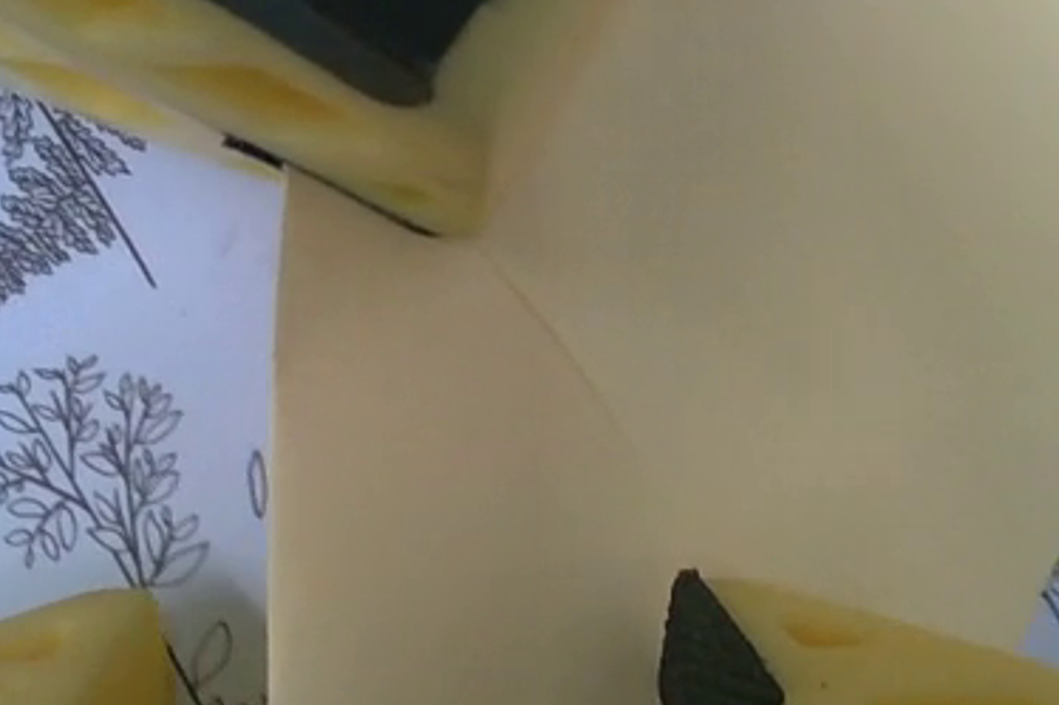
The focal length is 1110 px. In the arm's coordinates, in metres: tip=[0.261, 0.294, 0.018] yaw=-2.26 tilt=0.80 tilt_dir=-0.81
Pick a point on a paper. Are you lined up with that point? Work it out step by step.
Paper: pixel (771, 244)
Spot straight below the gripper: (420, 635)
Offset right in the picture ≈ 0.036 m
Offset up in the picture ≈ 0.036 m
Picture right, in the arm's axes = (cos(yaw), sin(yaw)) = (cos(-2.26), sin(-2.26)) = (-0.636, -0.772)
Picture up, in the arm's axes = (-sin(yaw), cos(yaw)) = (0.772, -0.636)
Move = offset right × picture right + offset up × picture up = 0.036 × (-0.636, -0.772) + 0.036 × (0.772, -0.636) = (0.005, -0.051) m
Goal = tip + move = (0.261, 0.294) + (0.005, -0.051) = (0.266, 0.243) m
Length of the move = √(0.005² + (-0.051)²) = 0.051 m
Lined up (within 0.02 m)? 0.051 ≥ 0.02, so no
